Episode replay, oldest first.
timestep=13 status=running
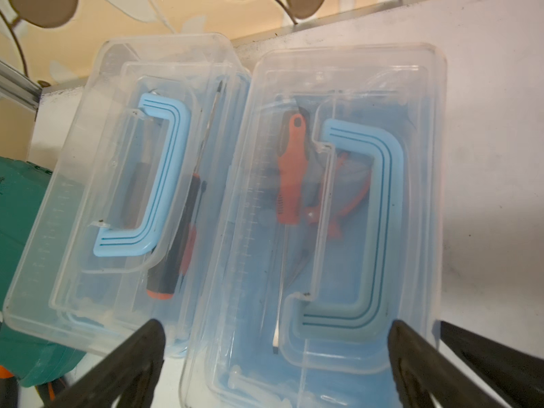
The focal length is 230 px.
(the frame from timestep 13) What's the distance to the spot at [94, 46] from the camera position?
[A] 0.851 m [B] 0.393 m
B
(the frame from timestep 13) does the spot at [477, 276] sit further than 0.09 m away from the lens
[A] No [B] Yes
B
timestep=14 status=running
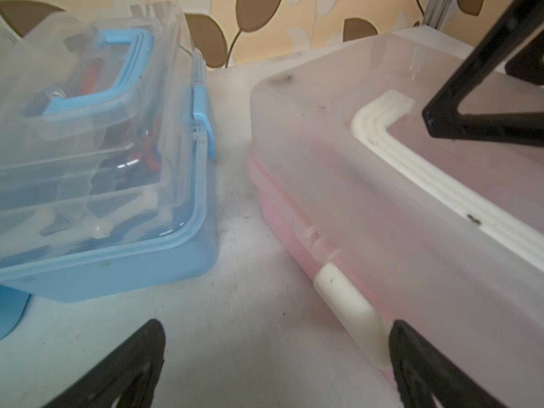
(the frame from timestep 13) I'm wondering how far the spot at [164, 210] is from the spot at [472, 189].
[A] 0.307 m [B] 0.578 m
A
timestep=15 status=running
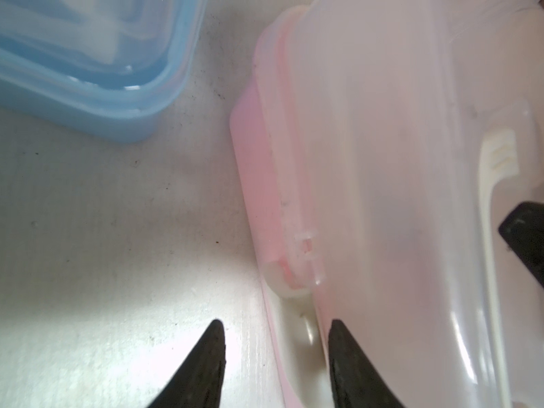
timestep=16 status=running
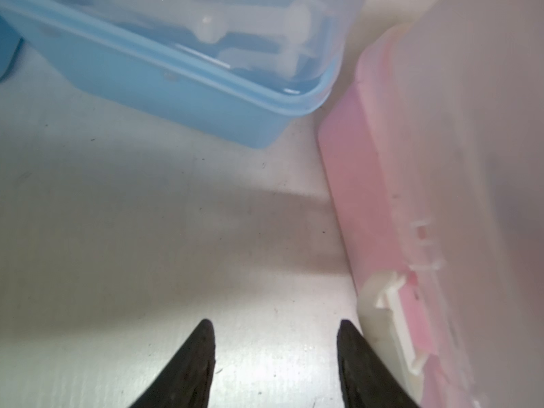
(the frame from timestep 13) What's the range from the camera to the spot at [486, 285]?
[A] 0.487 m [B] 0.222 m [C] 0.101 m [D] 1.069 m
B
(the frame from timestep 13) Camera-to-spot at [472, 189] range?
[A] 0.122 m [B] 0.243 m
B
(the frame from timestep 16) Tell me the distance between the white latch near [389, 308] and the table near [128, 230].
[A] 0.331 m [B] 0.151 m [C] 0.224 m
B
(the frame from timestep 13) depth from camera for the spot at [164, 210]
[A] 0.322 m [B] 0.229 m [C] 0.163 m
C
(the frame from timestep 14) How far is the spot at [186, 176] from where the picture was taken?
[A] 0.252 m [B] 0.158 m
B
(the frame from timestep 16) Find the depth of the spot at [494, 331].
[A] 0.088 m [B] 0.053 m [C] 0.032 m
A
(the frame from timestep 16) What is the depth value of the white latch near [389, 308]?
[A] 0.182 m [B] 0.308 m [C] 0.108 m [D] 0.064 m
C
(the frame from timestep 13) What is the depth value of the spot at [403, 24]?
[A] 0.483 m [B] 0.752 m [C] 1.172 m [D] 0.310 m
D
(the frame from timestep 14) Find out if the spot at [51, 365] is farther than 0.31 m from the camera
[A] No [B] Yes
A
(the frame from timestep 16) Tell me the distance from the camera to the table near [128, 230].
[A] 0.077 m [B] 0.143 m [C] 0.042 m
B
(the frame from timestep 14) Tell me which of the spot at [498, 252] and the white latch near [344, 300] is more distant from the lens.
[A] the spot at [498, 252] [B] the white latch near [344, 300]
B
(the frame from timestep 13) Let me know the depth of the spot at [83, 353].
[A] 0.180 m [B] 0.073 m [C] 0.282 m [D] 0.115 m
C
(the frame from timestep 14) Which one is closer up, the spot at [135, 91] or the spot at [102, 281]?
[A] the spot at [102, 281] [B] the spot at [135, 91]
B
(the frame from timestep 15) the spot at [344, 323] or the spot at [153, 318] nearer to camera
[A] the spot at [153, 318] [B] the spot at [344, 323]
B
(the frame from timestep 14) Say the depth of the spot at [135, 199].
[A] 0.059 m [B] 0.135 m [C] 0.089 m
B
